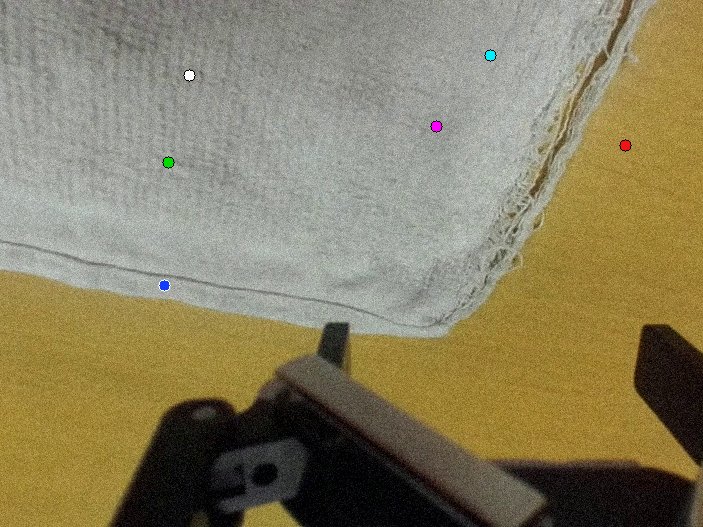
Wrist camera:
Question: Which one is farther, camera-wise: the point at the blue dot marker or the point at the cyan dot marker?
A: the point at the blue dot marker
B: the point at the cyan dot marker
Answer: A: the point at the blue dot marker

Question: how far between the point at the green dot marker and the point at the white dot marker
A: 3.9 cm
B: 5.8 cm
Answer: A: 3.9 cm

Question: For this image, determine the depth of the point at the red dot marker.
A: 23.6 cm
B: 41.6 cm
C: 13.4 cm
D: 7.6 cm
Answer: A: 23.6 cm

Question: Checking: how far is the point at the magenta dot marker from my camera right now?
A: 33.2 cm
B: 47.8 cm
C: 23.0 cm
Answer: C: 23.0 cm

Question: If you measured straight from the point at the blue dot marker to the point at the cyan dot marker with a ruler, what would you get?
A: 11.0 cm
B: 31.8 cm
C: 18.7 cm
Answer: C: 18.7 cm

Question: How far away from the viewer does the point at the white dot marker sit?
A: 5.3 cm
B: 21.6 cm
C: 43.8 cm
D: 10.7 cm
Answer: B: 21.6 cm

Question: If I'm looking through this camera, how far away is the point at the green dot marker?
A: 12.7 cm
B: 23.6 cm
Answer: B: 23.6 cm

